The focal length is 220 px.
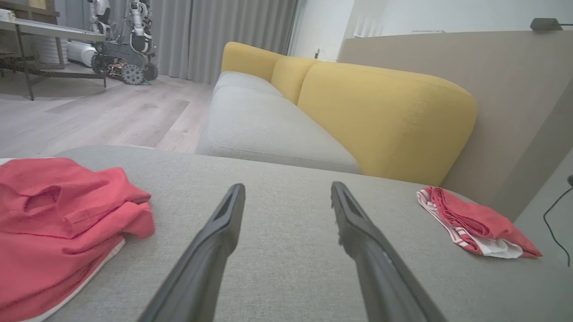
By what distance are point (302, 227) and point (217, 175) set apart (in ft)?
0.61

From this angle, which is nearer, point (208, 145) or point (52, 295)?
point (52, 295)

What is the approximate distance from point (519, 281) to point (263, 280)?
0.43 meters

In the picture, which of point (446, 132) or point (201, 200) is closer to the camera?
point (201, 200)

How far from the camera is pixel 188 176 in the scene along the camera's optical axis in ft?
1.23

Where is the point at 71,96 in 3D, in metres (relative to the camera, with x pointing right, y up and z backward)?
(-1.615, 0.551, -1.564)

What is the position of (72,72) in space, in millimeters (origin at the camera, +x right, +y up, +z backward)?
(-2239, 1026, -2170)

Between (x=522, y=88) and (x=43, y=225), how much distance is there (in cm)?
111.3

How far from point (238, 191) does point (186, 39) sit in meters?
3.80

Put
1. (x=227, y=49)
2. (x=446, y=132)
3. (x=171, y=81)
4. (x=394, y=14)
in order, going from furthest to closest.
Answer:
(x=171, y=81), (x=227, y=49), (x=394, y=14), (x=446, y=132)

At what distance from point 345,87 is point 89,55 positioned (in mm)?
2917

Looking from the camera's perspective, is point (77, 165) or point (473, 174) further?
point (473, 174)

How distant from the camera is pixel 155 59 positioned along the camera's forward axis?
10.154ft

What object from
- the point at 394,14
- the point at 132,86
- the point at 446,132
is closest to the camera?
the point at 446,132

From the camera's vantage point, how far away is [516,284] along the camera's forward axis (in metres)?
0.34

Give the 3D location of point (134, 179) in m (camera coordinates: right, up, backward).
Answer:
(-0.238, -0.015, -0.337)

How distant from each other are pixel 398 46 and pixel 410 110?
72.7 cm

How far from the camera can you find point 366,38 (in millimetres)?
1487

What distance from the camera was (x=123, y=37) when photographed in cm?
238.7

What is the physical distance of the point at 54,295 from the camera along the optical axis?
0.17 m

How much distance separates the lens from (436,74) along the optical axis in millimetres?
945

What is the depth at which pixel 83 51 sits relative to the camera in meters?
2.35

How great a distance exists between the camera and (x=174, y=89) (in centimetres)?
259.0
